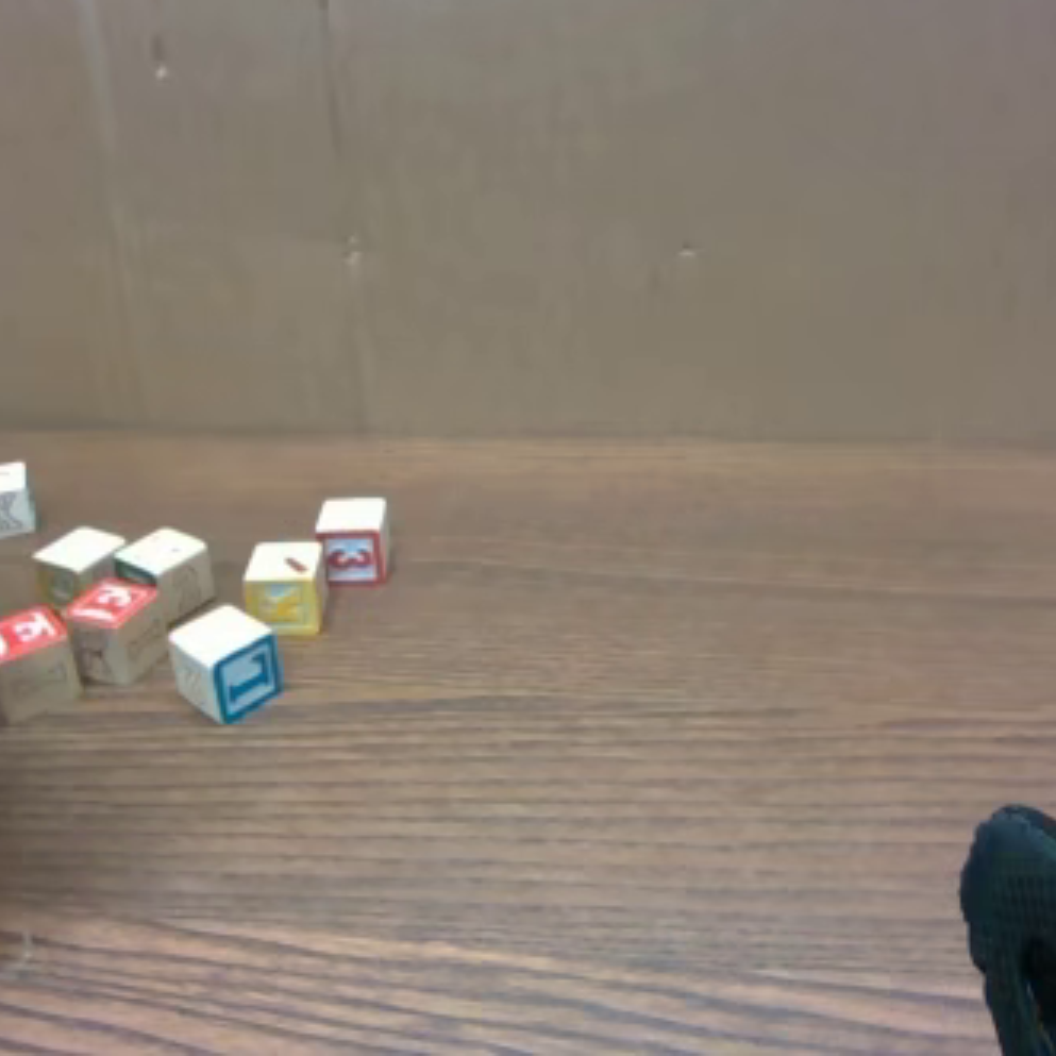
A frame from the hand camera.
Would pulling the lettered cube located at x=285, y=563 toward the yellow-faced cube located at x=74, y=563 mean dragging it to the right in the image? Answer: no
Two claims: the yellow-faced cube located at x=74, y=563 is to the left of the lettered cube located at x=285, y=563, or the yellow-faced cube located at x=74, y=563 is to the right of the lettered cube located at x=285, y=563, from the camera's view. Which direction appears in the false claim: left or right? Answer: right
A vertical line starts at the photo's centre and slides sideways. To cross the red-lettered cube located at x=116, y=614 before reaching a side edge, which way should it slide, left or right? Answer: left
